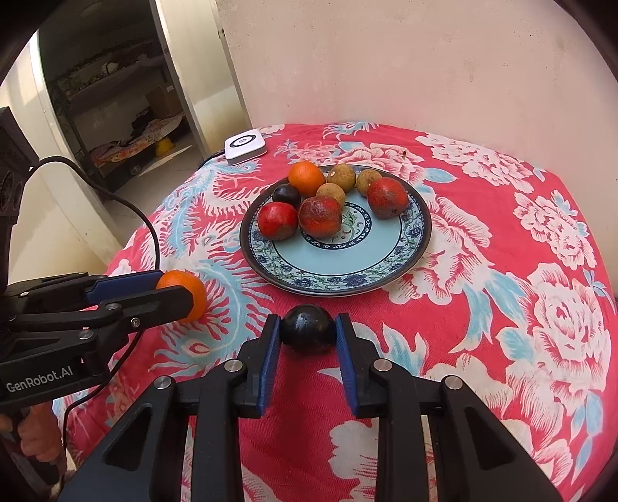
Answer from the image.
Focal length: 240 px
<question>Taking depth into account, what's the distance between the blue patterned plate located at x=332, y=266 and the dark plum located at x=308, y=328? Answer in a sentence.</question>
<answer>Between the blue patterned plate located at x=332, y=266 and the dark plum located at x=308, y=328, the distance is 59mm.</answer>
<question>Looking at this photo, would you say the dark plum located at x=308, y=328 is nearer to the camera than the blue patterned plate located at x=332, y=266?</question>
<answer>yes</answer>
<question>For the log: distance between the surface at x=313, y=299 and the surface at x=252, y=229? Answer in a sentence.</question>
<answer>A straight line from the surface at x=313, y=299 to the surface at x=252, y=229 would be 81mm long.</answer>
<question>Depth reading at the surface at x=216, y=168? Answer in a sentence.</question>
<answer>The camera's distance to the surface at x=216, y=168 comes out to 306mm.</answer>
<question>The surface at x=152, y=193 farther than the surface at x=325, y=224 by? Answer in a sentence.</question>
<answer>Along the optical axis, the surface at x=152, y=193 is offset behind the surface at x=325, y=224 by 1428mm.</answer>
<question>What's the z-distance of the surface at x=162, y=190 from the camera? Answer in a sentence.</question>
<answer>The distance between the lens and the surface at x=162, y=190 is 1565mm.</answer>
